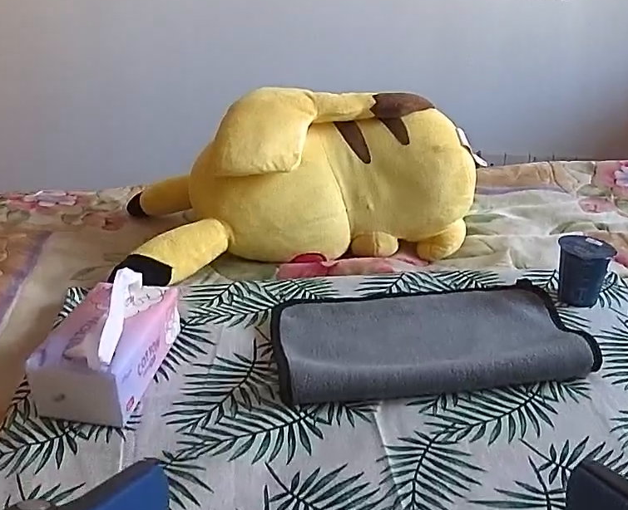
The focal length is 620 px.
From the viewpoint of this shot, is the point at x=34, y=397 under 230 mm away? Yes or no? no
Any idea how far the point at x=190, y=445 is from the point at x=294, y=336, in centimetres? approximately 16.8 cm
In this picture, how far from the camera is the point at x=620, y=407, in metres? approximately 0.478 m
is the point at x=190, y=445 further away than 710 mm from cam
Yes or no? no
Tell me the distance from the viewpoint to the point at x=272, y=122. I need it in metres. approximately 0.760 m
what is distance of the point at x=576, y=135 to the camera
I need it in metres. approximately 1.829 m
